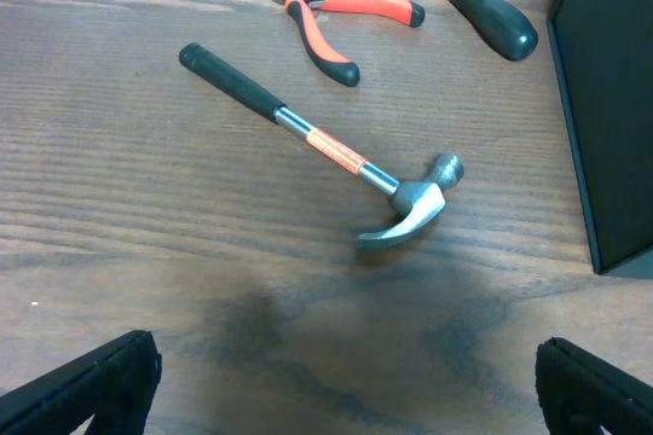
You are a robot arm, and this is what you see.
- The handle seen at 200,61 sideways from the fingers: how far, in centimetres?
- 8.9 centimetres left.
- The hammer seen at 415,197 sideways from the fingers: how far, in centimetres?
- 3.1 centimetres right.
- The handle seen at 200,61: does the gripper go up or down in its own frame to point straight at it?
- Up.
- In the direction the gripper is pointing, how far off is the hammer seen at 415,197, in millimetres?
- 97 millimetres.
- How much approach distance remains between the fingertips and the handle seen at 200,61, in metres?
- 0.180 metres.
